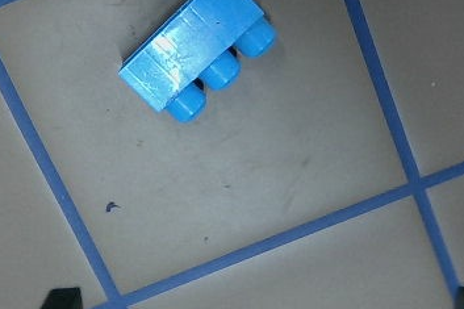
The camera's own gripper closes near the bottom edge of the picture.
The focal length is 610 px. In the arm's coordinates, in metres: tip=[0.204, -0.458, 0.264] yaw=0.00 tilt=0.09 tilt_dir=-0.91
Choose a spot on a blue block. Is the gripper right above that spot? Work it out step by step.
Blue block: pixel (218, 19)
Where the gripper would land: (222, 92)
Error right in the picture ≈ -0.002 m
Error up in the picture ≈ 0.054 m
Picture right, in the arm's axes = (cos(yaw), sin(yaw)) = (cos(0.00), sin(0.00)) = (1.000, 0.000)
Picture up, in the arm's axes = (-sin(yaw), cos(yaw)) = (0.000, 1.000)
Move = error right × picture right + error up × picture up = -0.002 × (1.000, 0.000) + 0.054 × (0.000, 1.000) = (-0.002, 0.054) m
Goal = tip + move = (0.204, -0.458) + (-0.002, 0.054) = (0.202, -0.404) m
Length of the move = √((-0.002)² + 0.054²) = 0.054 m
Lined up (within 0.02 m)? 0.054 ≥ 0.02, so no
